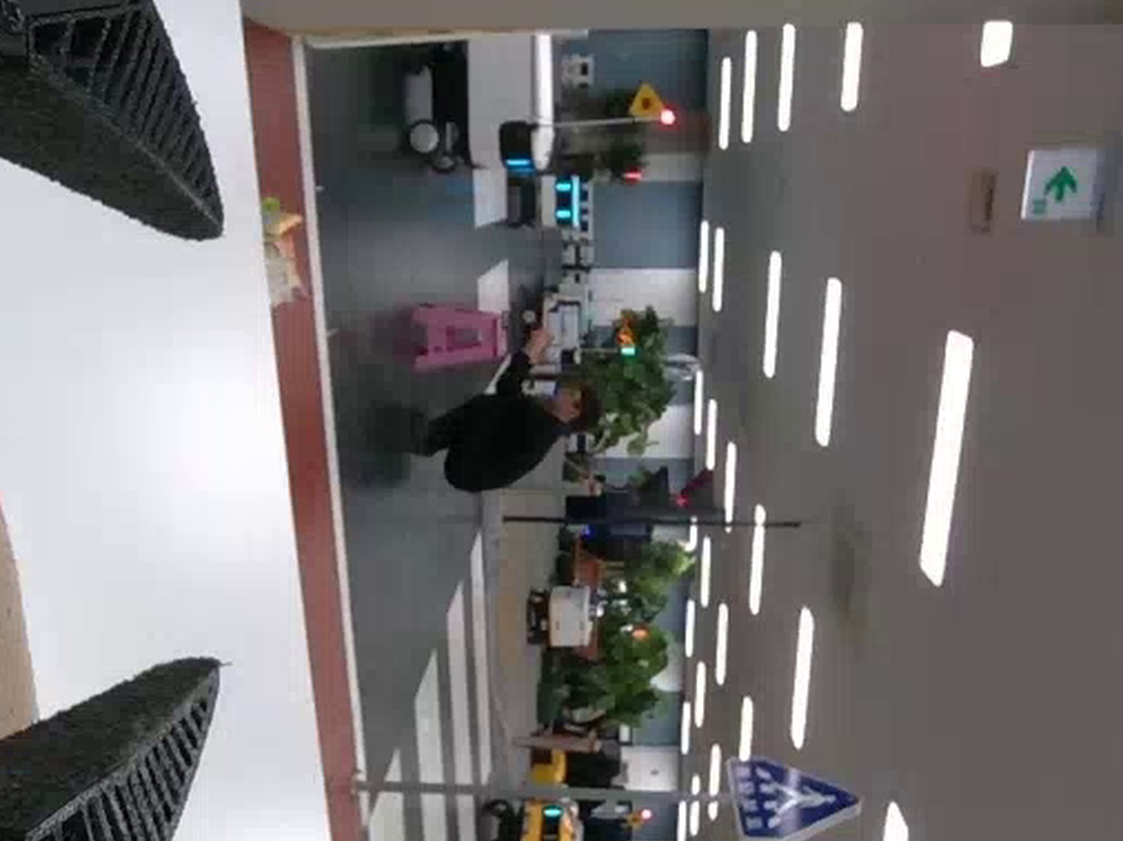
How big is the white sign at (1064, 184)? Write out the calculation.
True size: about 25.3 cm
Edges: (1026, 184), (1104, 184)
Size in the image = 1104 - 1026 = 78 px
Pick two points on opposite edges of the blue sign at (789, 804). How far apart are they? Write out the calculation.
True size: about 48.7 cm
Edges: (733, 804), (860, 804)
Size in the image = 860 - 733 = 127 px
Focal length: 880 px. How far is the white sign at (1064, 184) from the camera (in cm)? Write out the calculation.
Depth = focal length * true size / size in the image = 880 * 25.3 / 78 = 285.4 cm
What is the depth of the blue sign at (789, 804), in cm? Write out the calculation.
Depth = focal length * true size / size in the image = 880 * 48.7 / 127 = 337.4 cm
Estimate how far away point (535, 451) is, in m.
4.583
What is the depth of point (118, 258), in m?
0.422
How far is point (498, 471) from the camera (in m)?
4.604
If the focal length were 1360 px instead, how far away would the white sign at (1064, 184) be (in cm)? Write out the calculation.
Depth = focal length * true size / size in the image = 1360 * 25.3 / 78 = 441.1 cm
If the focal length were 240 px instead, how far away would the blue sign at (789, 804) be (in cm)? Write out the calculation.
Depth = focal length * true size / size in the image = 240 * 48.7 / 127 = 92.0 cm
